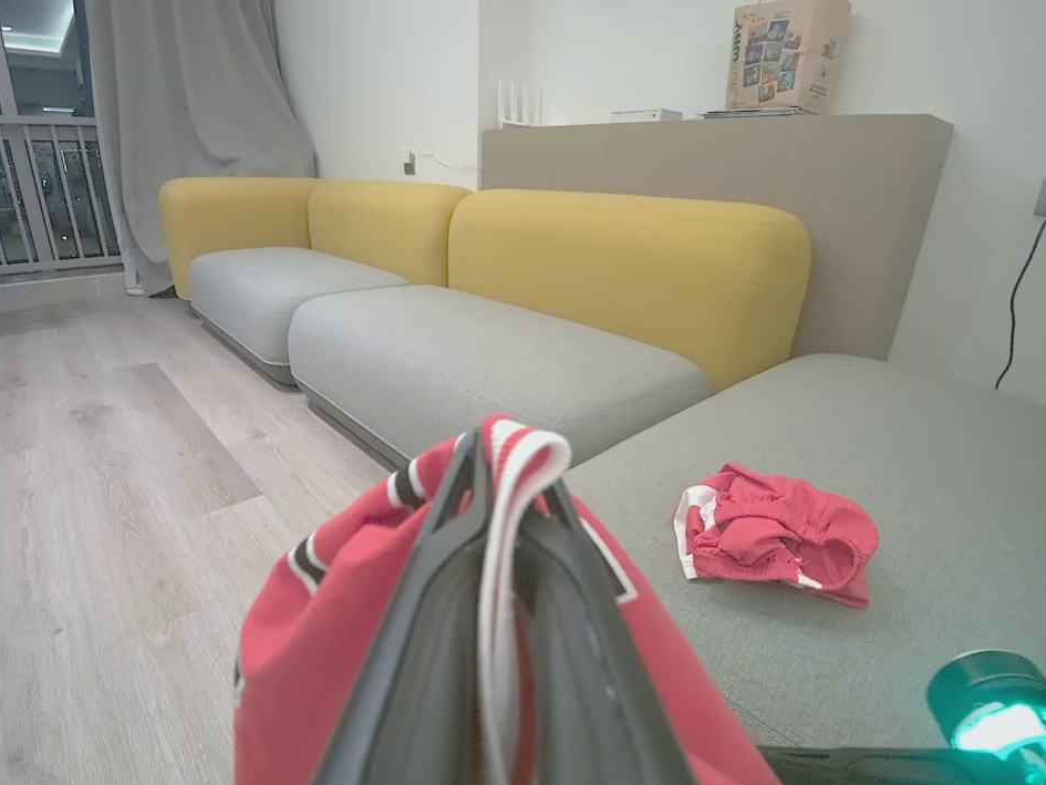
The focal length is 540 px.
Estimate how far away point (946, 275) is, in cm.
129.7
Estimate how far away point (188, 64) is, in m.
2.85
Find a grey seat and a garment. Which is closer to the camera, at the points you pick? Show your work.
Grey seat: pixel (418, 358), depth ≈ 119.8 cm
Garment: pixel (764, 529), depth ≈ 48.5 cm
Depths: 48.5 < 119.8
Answer: garment
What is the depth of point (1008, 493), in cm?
69.5
